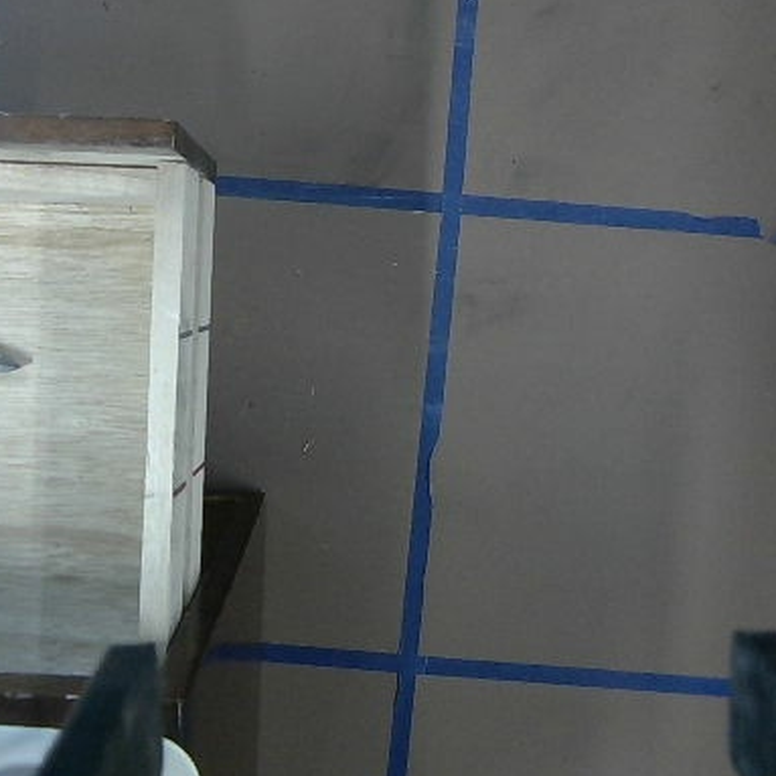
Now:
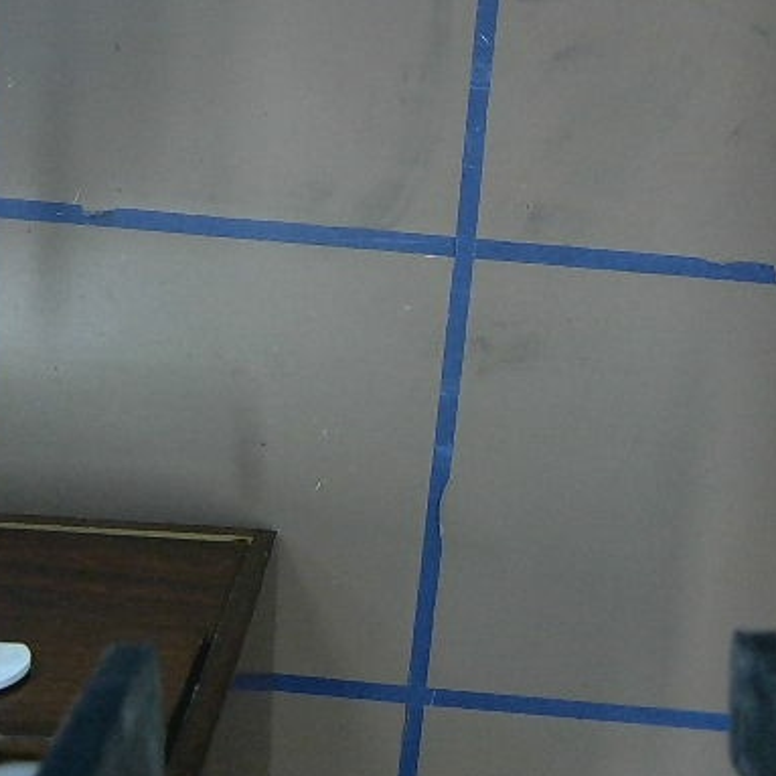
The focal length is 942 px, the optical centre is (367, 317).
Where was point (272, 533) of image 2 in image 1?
[259, 495]
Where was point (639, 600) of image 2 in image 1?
[631, 562]
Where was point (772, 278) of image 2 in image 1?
[756, 232]
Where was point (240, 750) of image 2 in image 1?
[227, 725]
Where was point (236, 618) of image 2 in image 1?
[223, 566]
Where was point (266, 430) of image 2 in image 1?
[254, 390]
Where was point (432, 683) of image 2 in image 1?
[424, 651]
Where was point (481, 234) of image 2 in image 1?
[467, 189]
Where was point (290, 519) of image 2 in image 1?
[278, 481]
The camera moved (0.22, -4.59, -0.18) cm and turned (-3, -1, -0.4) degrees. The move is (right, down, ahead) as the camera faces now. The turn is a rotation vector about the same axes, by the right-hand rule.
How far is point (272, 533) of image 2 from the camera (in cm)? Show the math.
Same point in image 1: (259, 495)
Lens distortion: small
With the camera's turn undone = (259, 495) rotated by (3, 1, 0.4) degrees = (275, 443)
Shift in y = 443 - 533 = -90 px
Pixels from centre = 443 - 317 = 126 px
Depth = (focal length * move down - pixels from centre * move ahead) / shift = (942 * (-4.59) - 126 * (-0.18)) / (-90) = (-4323.78 - (-22.68)) / (-90) = -4301.1 / (-90) = 47.8 cm
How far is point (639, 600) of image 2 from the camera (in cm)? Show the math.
Same point in image 1: (631, 562)
Lens distortion: small
With the camera's turn undone = (631, 562) rotated by (3, 1, 0.4) degrees = (644, 513)
Shift in y = 513 - 600 = -87 px
Pixels from centre = 513 - 317 = 196 px
Depth = (focal length * move down - pixels from centre * move ahead) / shift = (942 * (-4.59) - 196 * (-0.18)) / (-87) = (-4323.78 - (-35.28)) / (-87) = -4288.5 / (-87) = 49.3 cm
